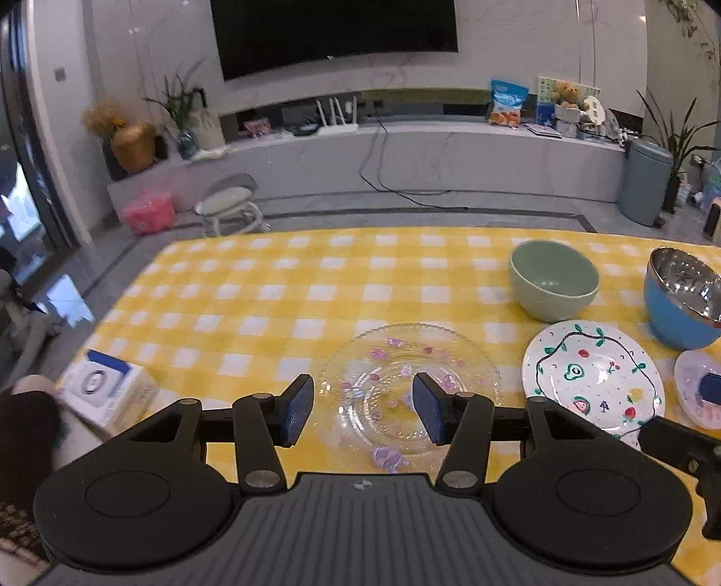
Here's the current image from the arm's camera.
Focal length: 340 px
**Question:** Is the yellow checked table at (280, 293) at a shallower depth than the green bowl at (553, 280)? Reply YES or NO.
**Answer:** NO.

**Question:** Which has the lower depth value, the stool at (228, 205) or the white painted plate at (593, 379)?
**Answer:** The white painted plate.

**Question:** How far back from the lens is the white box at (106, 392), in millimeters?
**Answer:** 242 mm.

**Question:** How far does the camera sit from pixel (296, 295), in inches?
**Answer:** 14.7 in.

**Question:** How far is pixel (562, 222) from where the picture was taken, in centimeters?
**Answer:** 124.4 cm.

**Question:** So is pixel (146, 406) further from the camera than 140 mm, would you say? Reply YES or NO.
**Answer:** YES.

